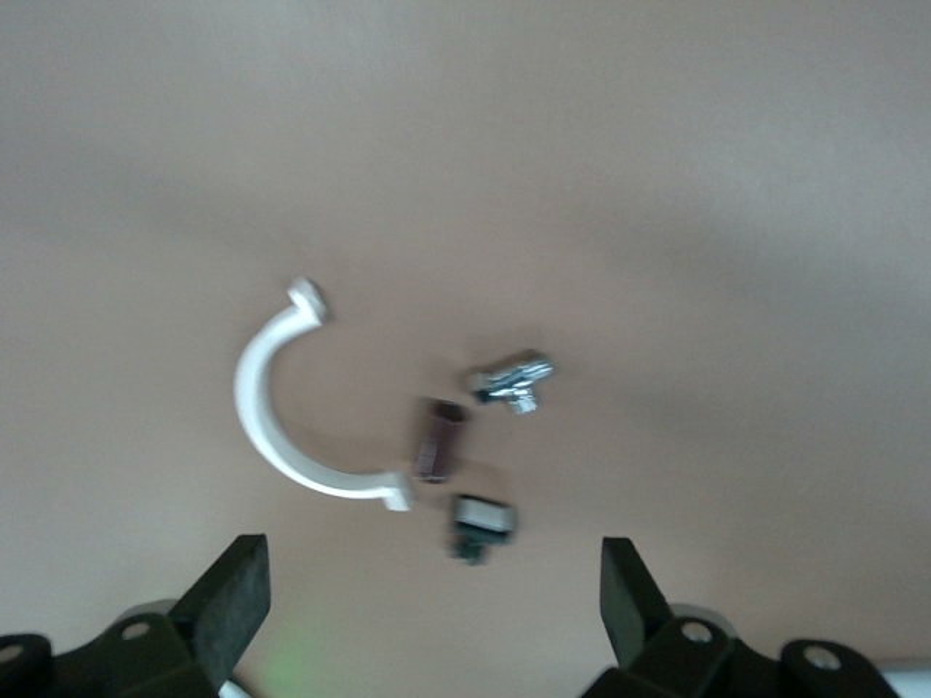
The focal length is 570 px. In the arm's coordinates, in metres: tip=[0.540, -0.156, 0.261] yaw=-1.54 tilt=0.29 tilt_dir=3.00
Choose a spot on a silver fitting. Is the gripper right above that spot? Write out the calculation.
Silver fitting: at (509, 378)
Where the gripper would land: (472, 308)
Gap right in the picture ≈ 0.027 m
Gap up in the picture ≈ -0.049 m
Picture right, in the arm's axes = (cos(yaw), sin(yaw)) = (cos(-1.54), sin(-1.54)) = (0.031, -1.000)
Picture up, in the arm's axes = (-sin(yaw), cos(yaw)) = (1.000, 0.031)
Move = gap right × picture right + gap up × picture up = 0.027 × (0.031, -1.000) + (-0.049) × (1.000, 0.031) = (-0.048, -0.029) m
Goal = tip + move = (0.540, -0.156) + (-0.048, -0.029) = (0.492, -0.185) m
Length of the move = √((-0.048)² + (-0.029)²) = 0.056 m
Lined up (within 0.02 m)? 0.056 ≥ 0.02, so no
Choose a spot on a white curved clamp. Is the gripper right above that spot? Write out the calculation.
White curved clamp: at (306, 316)
Where the gripper would land: (472, 308)
Gap right in the picture ≈ -0.119 m
Gap up in the picture ≈ 0.000 m
Picture right, in the arm's axes = (cos(yaw), sin(yaw)) = (cos(-1.54), sin(-1.54)) = (0.031, -1.000)
Picture up, in the arm's axes = (-sin(yaw), cos(yaw)) = (1.000, 0.031)
Move = gap right × picture right + gap up × picture up = -0.119 × (0.031, -1.000) + 0.000 × (1.000, 0.031) = (-0.004, 0.119) m
Goal = tip + move = (0.540, -0.156) + (-0.004, 0.119) = (0.536, -0.037) m
Length of the move = √((-0.004)² + 0.119²) = 0.119 m
Lined up (within 0.02 m)? 0.119 ≥ 0.02, so no
